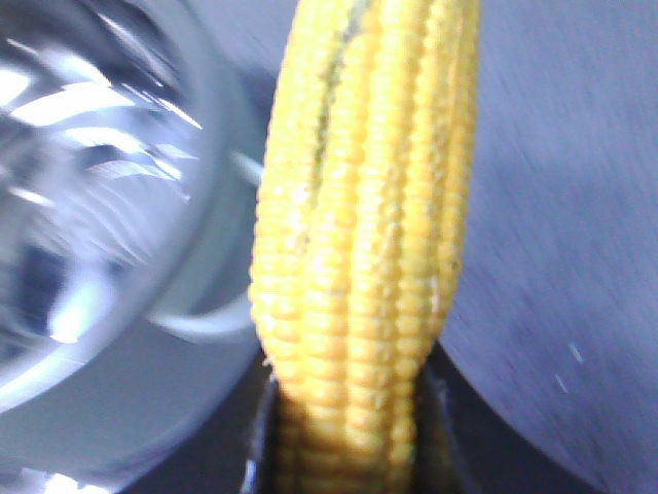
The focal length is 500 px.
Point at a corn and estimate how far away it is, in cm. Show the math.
Location: (364, 189)
Edges: (256, 234), (460, 255)
Apparent size = √((460 − 256)² + (255 − 234)²) = 205 px
Real size ≈ 3.8 cm
Distance from the camera = focal length × real size / apparent size = 500 × 3.8 / 205 = 9.3 cm
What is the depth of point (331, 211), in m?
0.086
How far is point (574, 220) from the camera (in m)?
0.309
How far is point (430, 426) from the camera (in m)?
0.081
